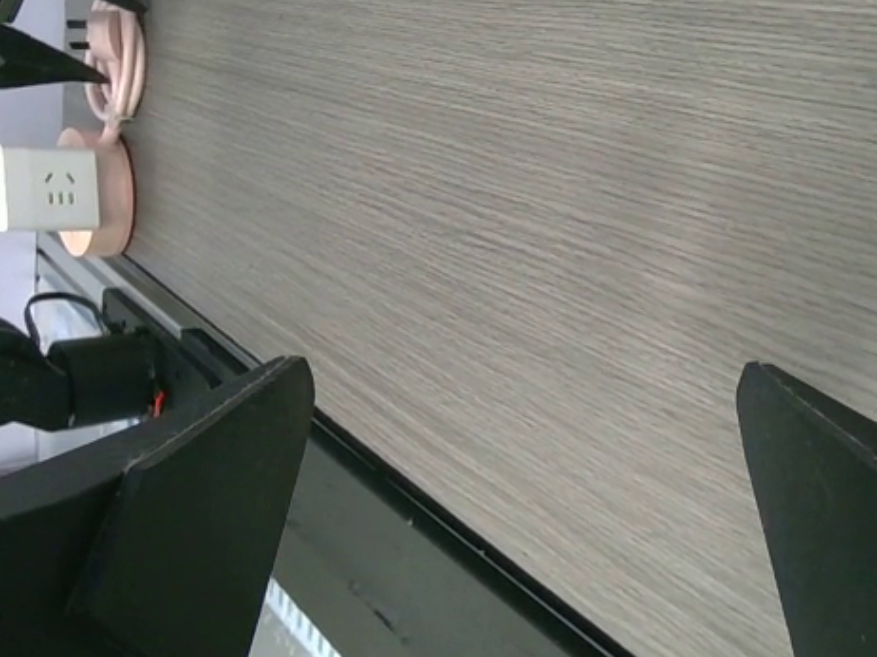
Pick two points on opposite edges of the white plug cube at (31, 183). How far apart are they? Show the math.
Physical size ≈ 5.7 cm
Edges: (31, 149), (31, 230)
Apparent size = 230 - 149 = 81 px
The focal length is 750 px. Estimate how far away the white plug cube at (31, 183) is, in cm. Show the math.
Depth = focal length · physical size / apparent size = 750 · 5.7 / 81 = 52.8 cm
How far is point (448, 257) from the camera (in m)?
0.327
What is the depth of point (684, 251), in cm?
24.7
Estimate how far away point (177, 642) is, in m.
0.096
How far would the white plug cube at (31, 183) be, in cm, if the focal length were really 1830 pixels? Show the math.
Depth = focal length · physical size / apparent size = 1830 · 5.7 / 81 = 128.8 cm
